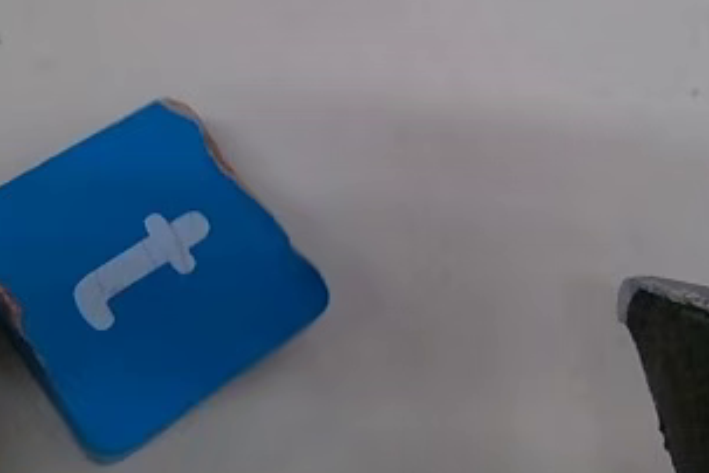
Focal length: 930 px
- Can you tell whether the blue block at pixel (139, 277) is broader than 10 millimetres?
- Yes
